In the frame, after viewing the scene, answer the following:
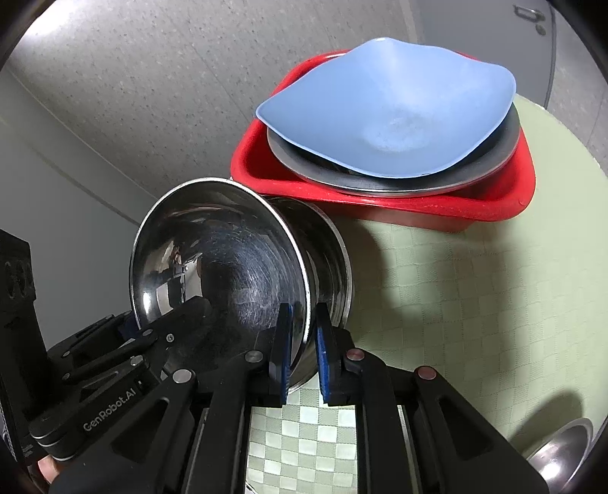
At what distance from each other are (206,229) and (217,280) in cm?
3.9

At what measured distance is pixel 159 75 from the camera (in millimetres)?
661

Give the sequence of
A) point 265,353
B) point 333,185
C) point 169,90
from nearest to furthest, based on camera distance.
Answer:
point 265,353 → point 333,185 → point 169,90

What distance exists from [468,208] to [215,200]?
15.5cm

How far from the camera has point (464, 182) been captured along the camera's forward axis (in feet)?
0.34

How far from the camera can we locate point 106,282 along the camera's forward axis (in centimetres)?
71.3

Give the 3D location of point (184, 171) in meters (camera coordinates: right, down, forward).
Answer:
(-0.637, -0.449, 1.140)

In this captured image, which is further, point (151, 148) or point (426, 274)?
point (151, 148)

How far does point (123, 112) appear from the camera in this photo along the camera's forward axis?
707mm

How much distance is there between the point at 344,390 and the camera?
66 millimetres

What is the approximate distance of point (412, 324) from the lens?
0.15m

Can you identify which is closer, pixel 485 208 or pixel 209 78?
pixel 485 208

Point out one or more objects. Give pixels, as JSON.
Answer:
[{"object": "red tub", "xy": [418, 209]}, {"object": "blue dish", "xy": [387, 113]}]

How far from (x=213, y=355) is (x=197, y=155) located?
1220 mm

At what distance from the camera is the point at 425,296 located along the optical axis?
16.0cm

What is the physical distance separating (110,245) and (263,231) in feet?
3.37

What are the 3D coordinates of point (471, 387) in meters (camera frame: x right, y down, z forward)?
(0.129, 0.101, 0.117)

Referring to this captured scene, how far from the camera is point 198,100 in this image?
2.818ft
